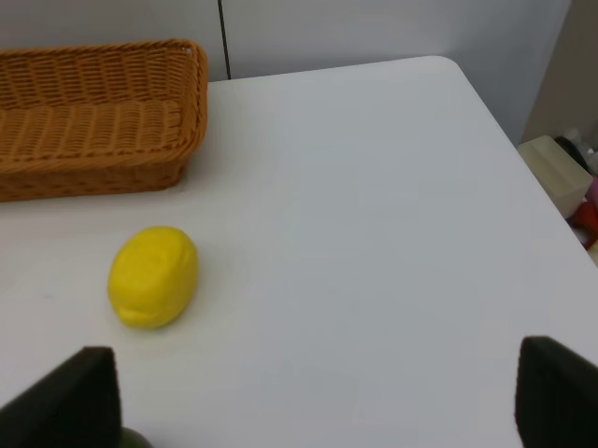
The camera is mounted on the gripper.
### Estimate the left/right move needed to align the gripper with the lemon at (151, 276). In meters, please. No need to be exact. Leave out the unit. Count right as positive.
-0.11

### Looking down the gripper's axis, how far ahead of the tips is the lemon at (151, 276), in meters? No need to be exact. Leave out the unit.
0.26

